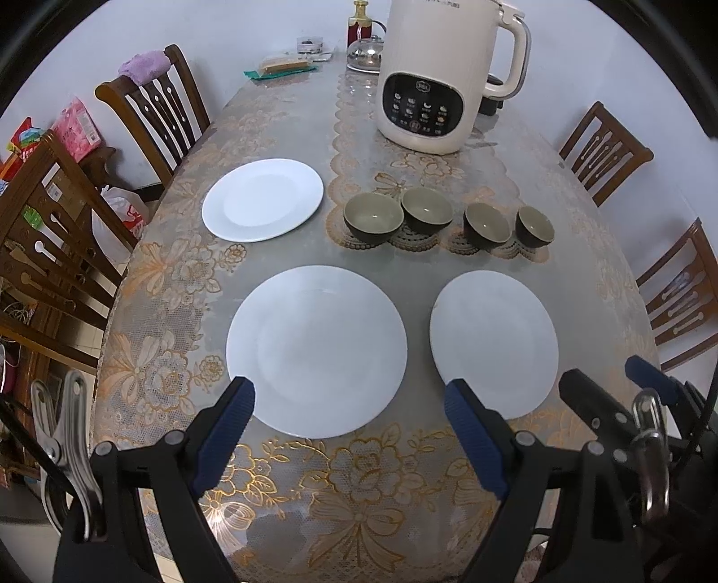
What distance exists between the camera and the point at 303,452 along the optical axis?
0.628 feet

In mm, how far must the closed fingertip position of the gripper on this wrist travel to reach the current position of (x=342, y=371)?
90

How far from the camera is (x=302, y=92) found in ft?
1.592

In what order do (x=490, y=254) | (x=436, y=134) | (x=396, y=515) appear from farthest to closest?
(x=436, y=134), (x=490, y=254), (x=396, y=515)

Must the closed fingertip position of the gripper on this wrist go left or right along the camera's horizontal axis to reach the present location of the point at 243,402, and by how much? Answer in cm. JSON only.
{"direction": "left", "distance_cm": 4.2}

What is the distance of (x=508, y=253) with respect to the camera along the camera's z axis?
0.950 ft

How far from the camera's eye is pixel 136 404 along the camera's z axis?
0.194 m

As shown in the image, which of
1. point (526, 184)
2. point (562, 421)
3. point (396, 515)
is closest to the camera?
point (396, 515)

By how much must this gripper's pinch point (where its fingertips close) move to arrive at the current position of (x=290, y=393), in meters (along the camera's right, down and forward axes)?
(-0.044, 0.032, 0.071)

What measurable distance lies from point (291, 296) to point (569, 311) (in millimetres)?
324

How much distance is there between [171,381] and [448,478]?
0.256 metres

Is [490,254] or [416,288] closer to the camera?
[416,288]

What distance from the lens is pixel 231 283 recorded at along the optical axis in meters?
0.256

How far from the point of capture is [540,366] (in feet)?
0.746

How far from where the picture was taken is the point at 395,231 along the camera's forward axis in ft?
0.833

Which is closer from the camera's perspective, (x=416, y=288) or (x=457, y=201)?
(x=416, y=288)

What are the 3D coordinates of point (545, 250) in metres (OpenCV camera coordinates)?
(0.268, -0.076, 0.298)

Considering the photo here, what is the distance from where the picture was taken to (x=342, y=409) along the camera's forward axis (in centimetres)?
19.9

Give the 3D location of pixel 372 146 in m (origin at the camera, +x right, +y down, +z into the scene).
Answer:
(0.037, -0.246, 0.371)

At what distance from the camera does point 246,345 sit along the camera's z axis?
219 mm

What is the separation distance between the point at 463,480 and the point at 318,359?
0.535ft

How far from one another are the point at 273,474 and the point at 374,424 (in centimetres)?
9.1

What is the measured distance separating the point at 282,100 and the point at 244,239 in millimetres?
427

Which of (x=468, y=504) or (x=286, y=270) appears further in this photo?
(x=286, y=270)

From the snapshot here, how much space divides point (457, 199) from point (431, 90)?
155 mm

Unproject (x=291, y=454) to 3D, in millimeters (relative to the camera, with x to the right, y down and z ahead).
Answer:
(-45, 116, 190)

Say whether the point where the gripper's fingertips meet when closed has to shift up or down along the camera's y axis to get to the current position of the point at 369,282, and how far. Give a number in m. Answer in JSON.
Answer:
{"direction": "up", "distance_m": 0.056}
